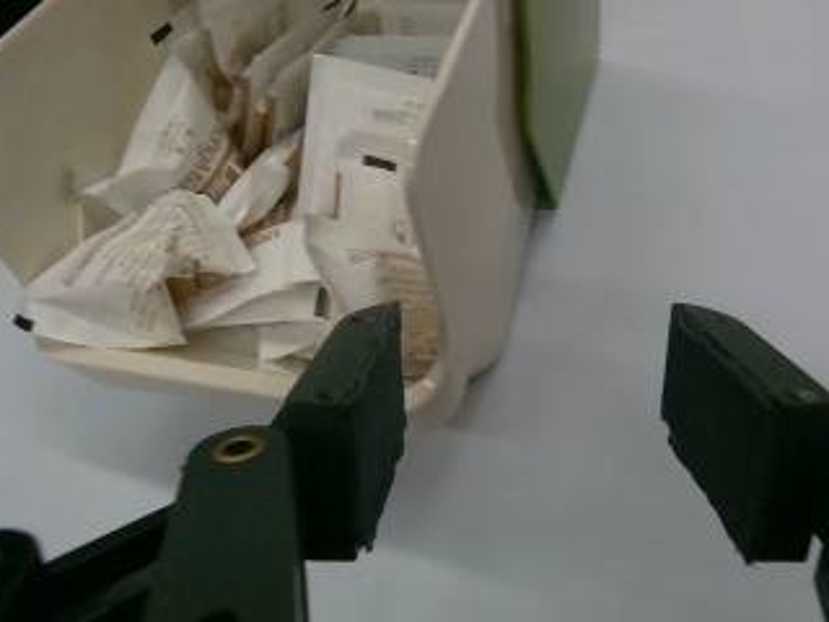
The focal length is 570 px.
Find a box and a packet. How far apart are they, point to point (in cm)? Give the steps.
Box: pixel (42, 107), depth ≈ 16.3 cm
Packet: pixel (99, 301), depth ≈ 16.0 cm
Offset across the image ≈ 6.0 cm
Depth offset = 16.3 − 16.0 = 0.3 cm
Straight-line distance = √(offset across the image² + depth offset²) = √(6.0² + 0.3²) = 6.0 cm
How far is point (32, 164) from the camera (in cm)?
16.2
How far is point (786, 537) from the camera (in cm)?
7.4
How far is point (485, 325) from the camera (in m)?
0.169
